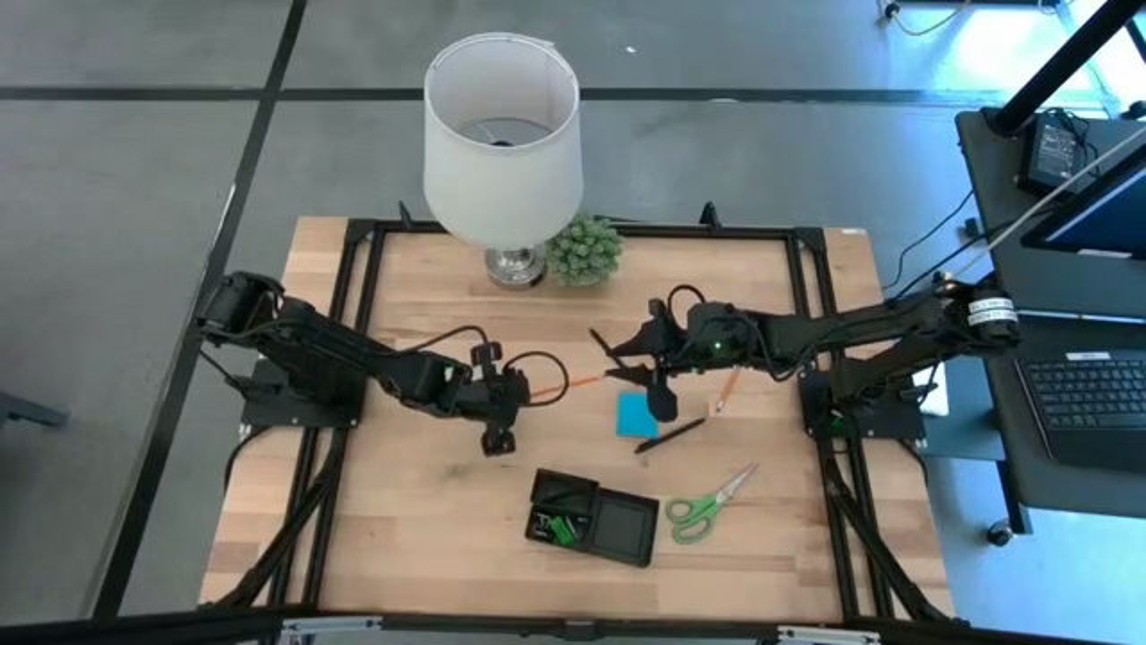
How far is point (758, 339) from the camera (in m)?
0.80
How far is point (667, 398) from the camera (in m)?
0.81
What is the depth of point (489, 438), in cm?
90.9
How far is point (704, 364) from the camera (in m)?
0.82
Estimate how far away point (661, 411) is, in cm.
80.8
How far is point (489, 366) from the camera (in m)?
0.94
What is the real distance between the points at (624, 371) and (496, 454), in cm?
24.0
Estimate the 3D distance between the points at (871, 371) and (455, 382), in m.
0.62
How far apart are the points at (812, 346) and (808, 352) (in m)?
0.01
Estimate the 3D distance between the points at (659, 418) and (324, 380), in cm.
52.2
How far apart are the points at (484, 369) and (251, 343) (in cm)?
35.2
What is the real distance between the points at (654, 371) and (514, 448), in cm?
25.3
